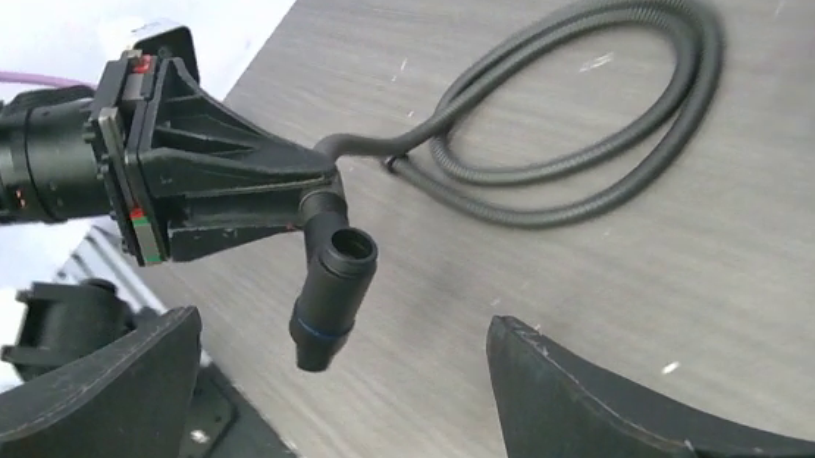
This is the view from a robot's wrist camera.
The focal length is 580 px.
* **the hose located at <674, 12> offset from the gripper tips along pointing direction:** 310 mm
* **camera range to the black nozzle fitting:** 213 mm
